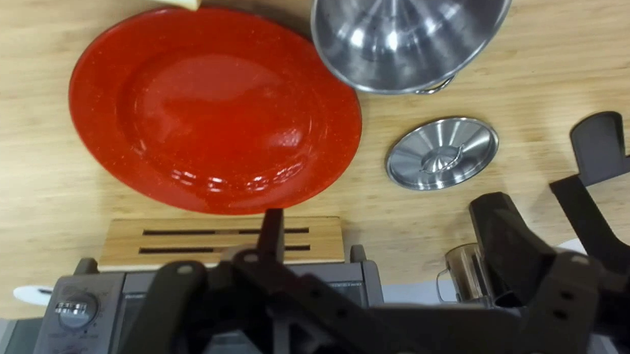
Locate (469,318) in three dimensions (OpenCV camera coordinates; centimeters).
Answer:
(3.8, 3.5, 9.2)

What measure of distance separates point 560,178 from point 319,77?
1.161 ft

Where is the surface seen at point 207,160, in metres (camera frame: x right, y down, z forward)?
(-0.116, -0.018, 0.406)

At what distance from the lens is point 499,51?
315 millimetres

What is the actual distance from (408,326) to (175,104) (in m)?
0.320

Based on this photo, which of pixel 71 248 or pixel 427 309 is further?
pixel 71 248

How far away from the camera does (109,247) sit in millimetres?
450

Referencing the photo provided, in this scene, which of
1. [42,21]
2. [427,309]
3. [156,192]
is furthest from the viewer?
[156,192]

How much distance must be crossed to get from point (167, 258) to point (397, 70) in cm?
34.5

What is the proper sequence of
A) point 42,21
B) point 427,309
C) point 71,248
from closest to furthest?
point 427,309, point 42,21, point 71,248

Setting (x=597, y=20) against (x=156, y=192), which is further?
(x=156, y=192)

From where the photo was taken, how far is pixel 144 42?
28.4cm

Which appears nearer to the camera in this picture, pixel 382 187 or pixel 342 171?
pixel 342 171

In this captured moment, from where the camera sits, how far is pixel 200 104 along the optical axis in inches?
13.80

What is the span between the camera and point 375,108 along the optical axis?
36.2 centimetres

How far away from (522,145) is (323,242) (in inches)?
10.20

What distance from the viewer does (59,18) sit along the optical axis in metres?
0.278

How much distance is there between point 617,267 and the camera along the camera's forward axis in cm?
38.6

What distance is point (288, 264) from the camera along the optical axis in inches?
18.23

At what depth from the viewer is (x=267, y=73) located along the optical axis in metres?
0.325

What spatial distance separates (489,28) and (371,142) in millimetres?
170

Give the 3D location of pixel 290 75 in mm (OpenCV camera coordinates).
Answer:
(-21, -88, 325)

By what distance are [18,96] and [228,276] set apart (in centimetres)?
33.9
